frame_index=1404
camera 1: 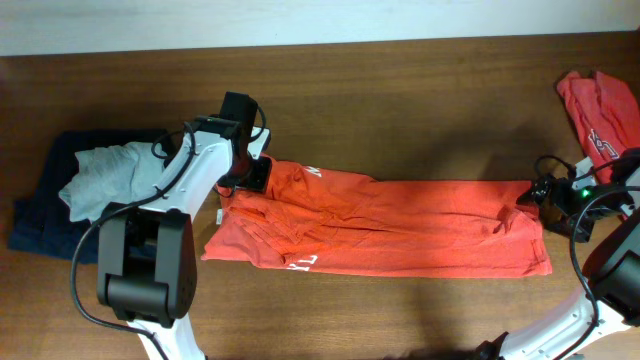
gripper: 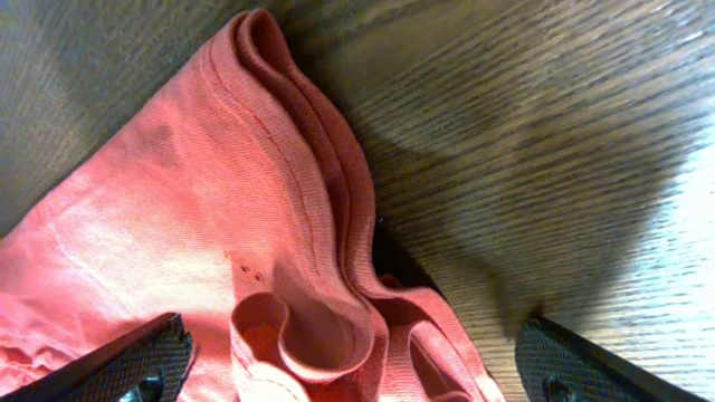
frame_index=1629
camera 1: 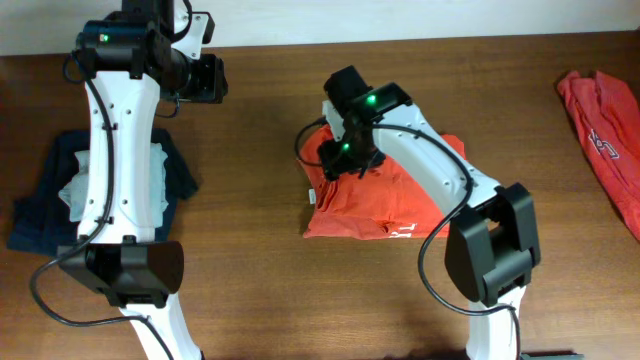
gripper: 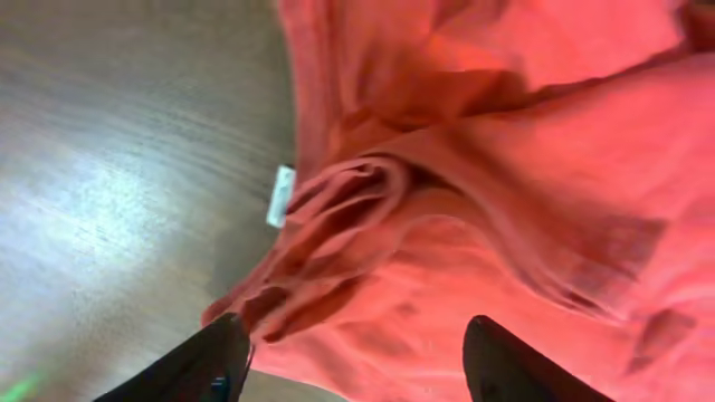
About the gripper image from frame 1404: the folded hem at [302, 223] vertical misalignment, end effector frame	Up 2.7 centimetres.
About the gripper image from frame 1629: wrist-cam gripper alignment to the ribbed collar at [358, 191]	Right 0.1 centimetres, up 1.4 centimetres.
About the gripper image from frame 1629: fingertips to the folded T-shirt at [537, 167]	9.9 centimetres.
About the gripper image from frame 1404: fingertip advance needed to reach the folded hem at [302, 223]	1.0 centimetres.
